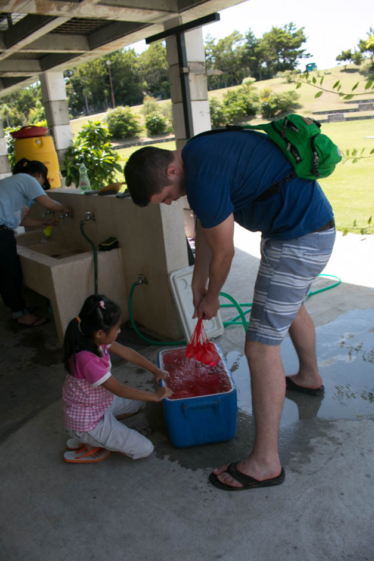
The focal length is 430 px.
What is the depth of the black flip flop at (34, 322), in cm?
391.4
